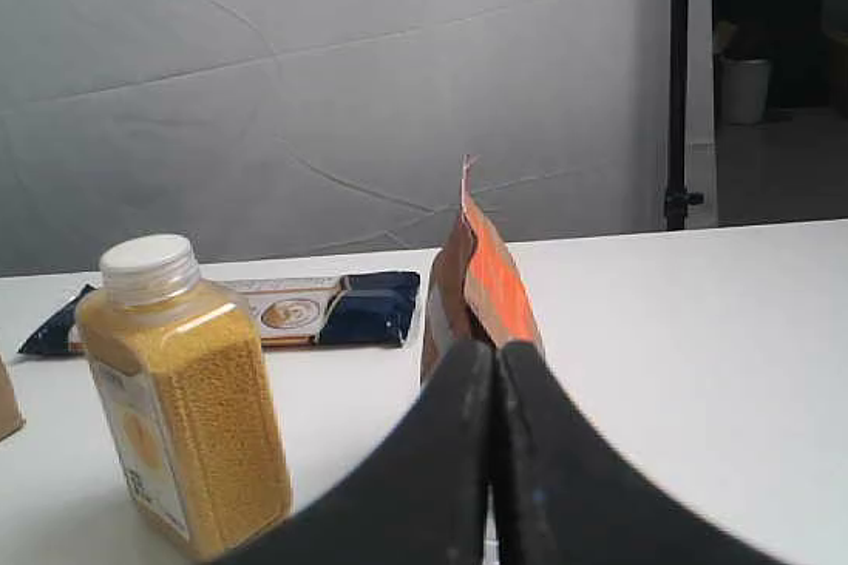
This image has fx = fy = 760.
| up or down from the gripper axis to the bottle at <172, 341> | down |
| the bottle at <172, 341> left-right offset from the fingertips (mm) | 140 to the left |
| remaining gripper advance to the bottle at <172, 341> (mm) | 208 |
